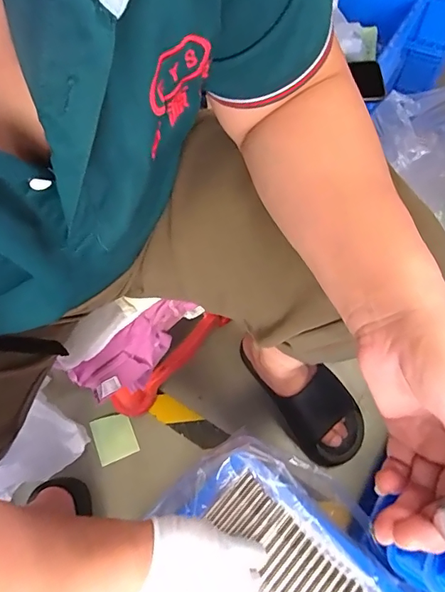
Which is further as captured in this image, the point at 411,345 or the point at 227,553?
the point at 227,553

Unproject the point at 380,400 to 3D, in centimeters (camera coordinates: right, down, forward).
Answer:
(9.7, 6.4, 26.8)

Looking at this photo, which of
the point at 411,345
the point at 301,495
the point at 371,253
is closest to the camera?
the point at 411,345

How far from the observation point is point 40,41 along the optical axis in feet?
0.57

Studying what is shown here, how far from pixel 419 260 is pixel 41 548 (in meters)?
0.33

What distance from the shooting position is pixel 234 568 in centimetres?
42.8

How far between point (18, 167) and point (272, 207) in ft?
0.59

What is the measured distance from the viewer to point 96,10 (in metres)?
0.17

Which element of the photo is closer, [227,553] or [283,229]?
[283,229]

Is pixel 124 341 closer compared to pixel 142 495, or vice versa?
pixel 124 341

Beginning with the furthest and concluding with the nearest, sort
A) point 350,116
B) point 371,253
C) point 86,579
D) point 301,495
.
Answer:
point 301,495
point 86,579
point 350,116
point 371,253

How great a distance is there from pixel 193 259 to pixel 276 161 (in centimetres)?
14.1

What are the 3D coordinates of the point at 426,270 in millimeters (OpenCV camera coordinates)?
(112, -14, 241)

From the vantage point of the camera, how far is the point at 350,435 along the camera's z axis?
67.9 centimetres

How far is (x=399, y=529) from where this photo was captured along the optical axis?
8.86 inches

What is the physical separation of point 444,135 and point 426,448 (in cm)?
67.5

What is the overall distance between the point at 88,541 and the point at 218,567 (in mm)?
138

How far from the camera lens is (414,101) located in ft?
2.01

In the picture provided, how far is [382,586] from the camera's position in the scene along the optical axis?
454mm

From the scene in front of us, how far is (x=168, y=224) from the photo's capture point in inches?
16.50

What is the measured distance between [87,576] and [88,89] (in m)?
0.35

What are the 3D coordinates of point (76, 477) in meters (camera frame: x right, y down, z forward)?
(-0.236, 0.293, 0.707)

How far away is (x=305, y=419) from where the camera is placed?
2.228 ft
